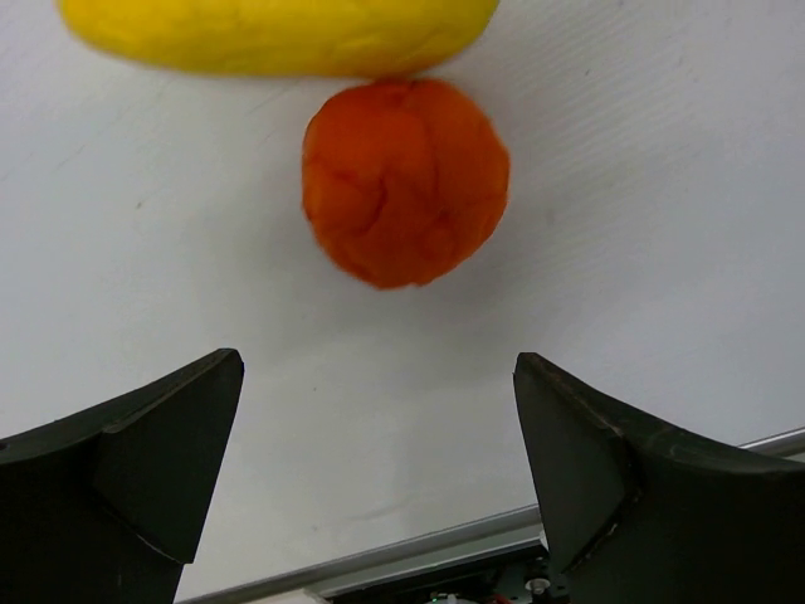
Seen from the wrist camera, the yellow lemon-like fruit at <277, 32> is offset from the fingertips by 0.9 in to the left.
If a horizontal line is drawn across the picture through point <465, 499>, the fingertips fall above it.
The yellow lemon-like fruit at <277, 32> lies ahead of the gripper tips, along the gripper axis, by 1.8 in.
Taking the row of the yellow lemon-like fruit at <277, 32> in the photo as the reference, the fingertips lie below it.
